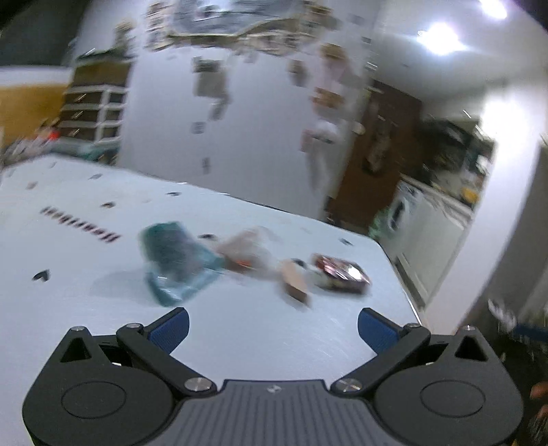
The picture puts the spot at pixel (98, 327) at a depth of 206 mm.
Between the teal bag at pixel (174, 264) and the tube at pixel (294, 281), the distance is 163 mm.
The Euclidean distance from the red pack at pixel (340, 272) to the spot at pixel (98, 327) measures 339 mm.
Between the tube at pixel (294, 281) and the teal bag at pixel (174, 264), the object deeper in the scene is the tube.
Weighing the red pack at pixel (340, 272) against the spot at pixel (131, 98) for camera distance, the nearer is the red pack at pixel (340, 272).
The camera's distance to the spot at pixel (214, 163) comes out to 1151 mm.
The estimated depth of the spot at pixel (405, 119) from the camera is 2641 mm.
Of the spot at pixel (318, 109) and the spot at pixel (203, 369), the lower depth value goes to the spot at pixel (203, 369).
